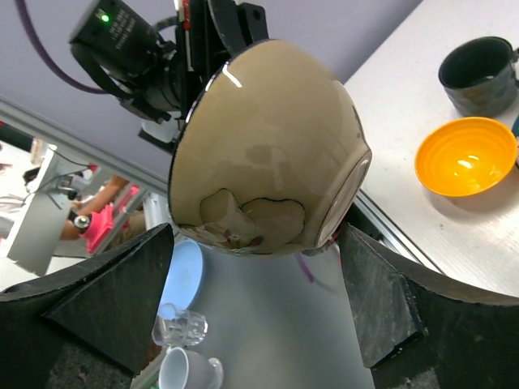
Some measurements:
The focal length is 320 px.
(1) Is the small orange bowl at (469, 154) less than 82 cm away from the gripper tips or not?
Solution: Yes
